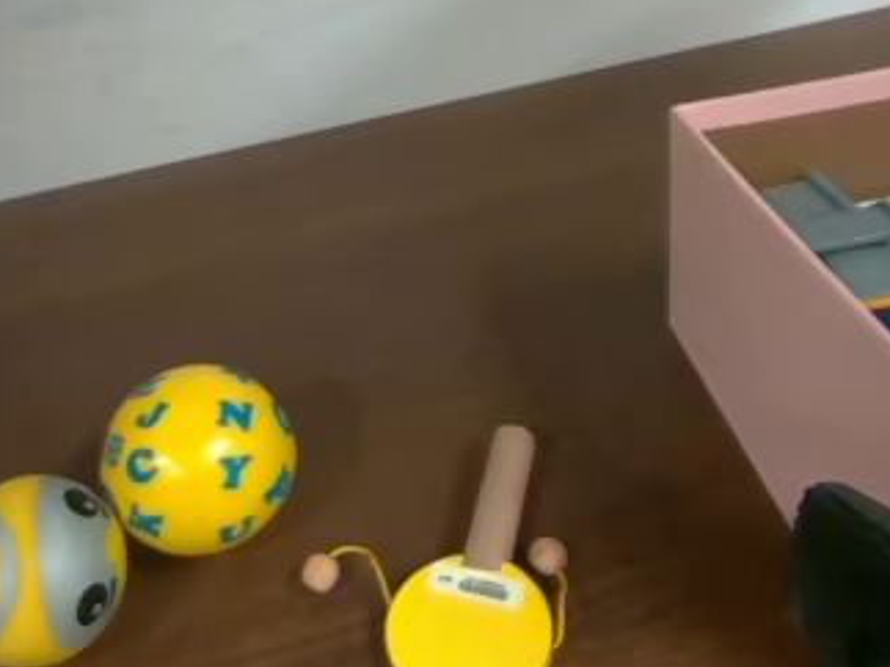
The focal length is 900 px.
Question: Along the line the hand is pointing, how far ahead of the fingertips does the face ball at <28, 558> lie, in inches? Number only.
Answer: 4.7

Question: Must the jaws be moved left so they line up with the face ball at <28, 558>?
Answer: yes

